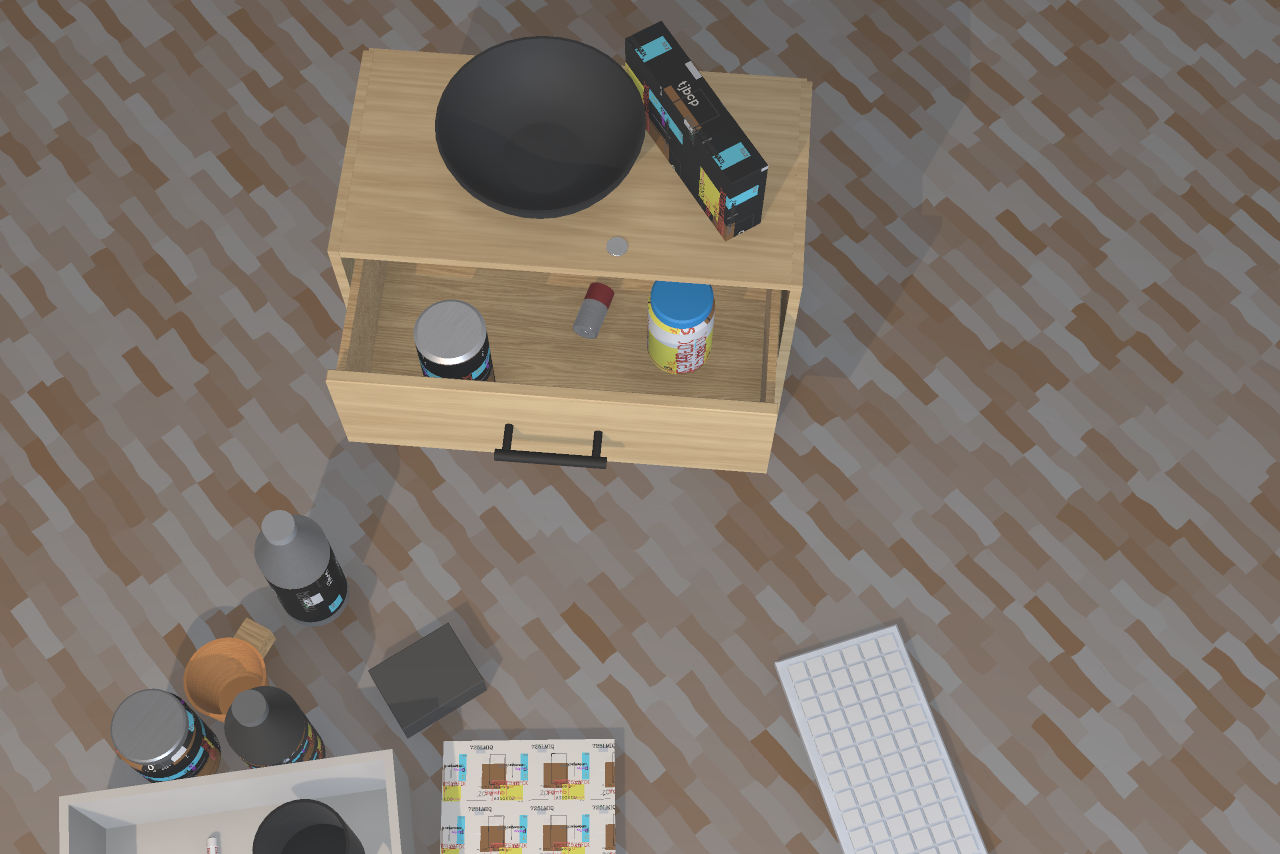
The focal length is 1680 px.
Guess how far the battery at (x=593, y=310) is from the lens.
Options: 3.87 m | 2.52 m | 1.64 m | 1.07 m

1.64 m

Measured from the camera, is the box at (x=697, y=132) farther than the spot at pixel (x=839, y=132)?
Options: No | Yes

No

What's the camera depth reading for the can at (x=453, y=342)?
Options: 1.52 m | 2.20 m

1.52 m

